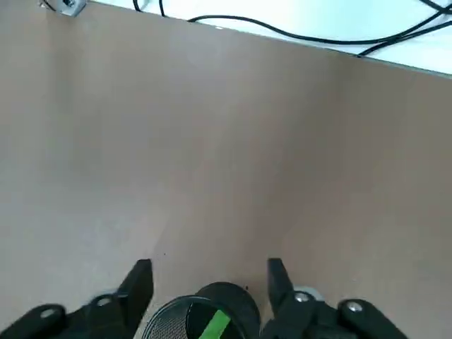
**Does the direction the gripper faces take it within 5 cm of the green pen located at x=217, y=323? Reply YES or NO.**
NO

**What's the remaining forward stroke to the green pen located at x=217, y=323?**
9.5 cm

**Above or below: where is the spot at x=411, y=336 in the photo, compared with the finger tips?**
below

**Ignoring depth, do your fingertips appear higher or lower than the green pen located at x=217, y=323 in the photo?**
higher

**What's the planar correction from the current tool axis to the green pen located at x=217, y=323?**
left 0.1 cm; down 10.4 cm

